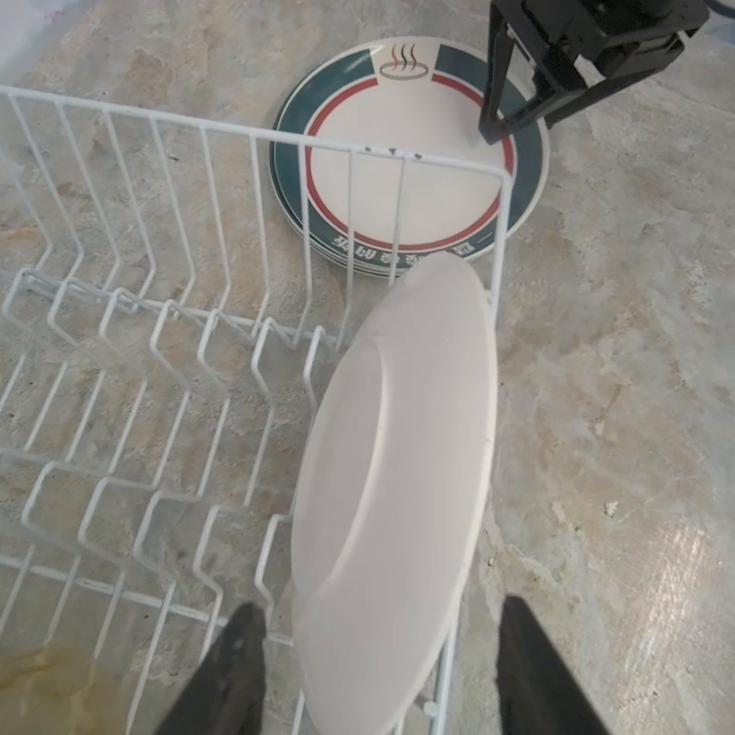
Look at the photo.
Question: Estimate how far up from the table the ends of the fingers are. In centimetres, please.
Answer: To bring its tips level with the table, the hand must descend 20.6 cm.

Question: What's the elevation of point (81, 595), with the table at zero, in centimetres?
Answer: Relative to the table, the height of point (81, 595) is 0.0 cm.

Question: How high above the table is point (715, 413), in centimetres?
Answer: Relative to the table, the height of point (715, 413) is 0.0 cm.

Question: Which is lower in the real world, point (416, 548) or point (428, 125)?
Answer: The one that's lower is point (428, 125).

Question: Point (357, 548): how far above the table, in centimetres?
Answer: Relative to the table, the height of point (357, 548) is 13.0 cm.

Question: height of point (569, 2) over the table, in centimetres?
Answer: Relative to the table, the height of point (569, 2) is 13.8 cm.

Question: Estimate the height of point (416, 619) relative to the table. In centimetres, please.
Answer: Measured up from the table, point (416, 619) is at 14.9 cm.

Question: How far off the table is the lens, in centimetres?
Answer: The camera is 31.3 cm above the table.

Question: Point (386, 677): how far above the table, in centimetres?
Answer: Point (386, 677) is 13.9 cm above the table.

